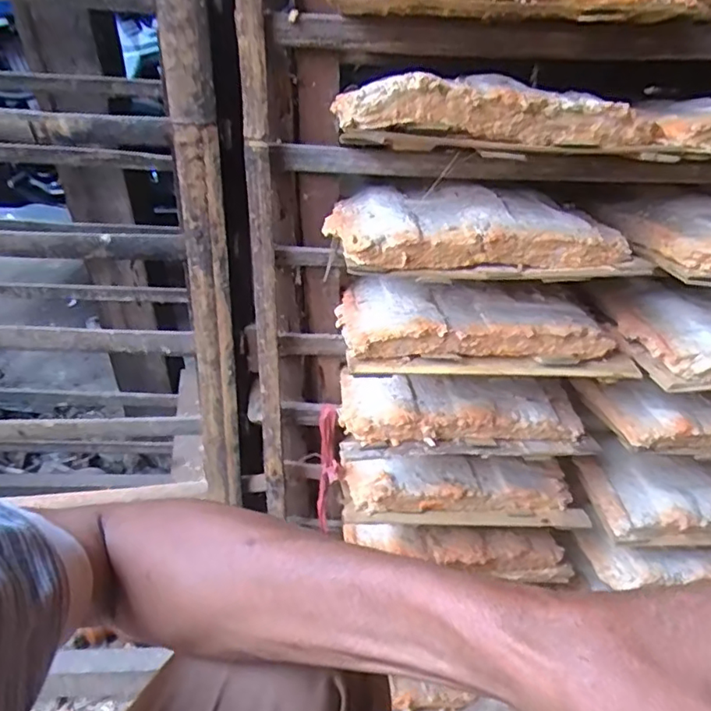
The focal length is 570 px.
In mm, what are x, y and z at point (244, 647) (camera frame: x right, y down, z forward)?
(-54, 141, 278)

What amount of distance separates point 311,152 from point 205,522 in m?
0.290

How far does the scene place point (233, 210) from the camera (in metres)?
0.471

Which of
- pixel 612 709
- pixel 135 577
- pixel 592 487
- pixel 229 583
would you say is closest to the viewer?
pixel 612 709

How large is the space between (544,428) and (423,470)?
0.405ft

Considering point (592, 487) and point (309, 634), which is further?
point (592, 487)

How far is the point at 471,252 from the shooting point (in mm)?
414

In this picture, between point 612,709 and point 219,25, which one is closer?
point 612,709

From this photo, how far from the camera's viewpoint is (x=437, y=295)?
50.5cm

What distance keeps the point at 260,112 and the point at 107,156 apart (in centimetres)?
40.6

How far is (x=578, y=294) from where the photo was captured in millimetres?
536

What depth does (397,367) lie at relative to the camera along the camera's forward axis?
1.496 feet

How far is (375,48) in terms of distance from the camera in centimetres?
41.6

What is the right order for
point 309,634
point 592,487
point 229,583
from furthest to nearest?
point 592,487 > point 229,583 > point 309,634

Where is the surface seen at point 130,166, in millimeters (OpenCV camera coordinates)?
(-301, -253, 769)

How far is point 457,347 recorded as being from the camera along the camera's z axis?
0.457m

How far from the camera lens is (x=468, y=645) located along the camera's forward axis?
20.2 centimetres

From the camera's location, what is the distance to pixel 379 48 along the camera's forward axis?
0.418 m

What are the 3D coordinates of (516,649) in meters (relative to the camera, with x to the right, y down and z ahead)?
(0.053, 0.097, 0.189)

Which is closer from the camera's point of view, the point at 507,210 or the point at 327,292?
the point at 507,210

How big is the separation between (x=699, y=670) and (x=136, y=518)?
280 mm

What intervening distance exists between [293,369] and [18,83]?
529mm

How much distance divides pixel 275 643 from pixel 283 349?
0.305 meters
